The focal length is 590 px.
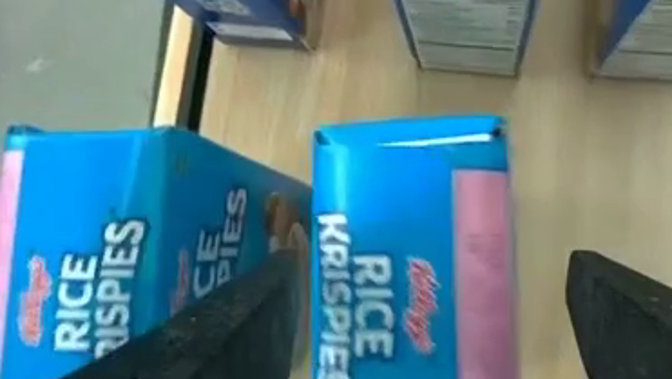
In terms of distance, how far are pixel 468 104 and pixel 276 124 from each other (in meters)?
0.080

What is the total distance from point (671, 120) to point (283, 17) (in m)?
0.151

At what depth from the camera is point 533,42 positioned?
22.7cm

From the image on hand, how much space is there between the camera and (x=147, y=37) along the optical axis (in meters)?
1.253

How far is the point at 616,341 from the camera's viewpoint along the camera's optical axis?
84 millimetres

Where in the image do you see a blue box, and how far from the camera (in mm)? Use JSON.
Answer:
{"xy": [404, 292], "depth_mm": 107}

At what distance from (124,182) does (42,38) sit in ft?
4.501

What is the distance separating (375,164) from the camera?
11.0 centimetres

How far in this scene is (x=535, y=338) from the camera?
21.7 cm

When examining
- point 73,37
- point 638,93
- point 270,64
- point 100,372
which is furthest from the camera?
point 73,37

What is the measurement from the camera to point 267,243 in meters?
0.187

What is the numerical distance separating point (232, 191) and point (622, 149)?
149 millimetres

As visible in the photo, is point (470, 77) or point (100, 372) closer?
point (100, 372)

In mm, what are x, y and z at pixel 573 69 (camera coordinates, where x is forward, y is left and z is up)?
(223, -94, 47)

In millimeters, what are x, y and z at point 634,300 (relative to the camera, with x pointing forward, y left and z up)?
(80, -42, -16)

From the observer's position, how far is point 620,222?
21.4cm

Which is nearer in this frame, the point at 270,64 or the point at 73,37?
the point at 270,64

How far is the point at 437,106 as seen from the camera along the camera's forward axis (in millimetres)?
234
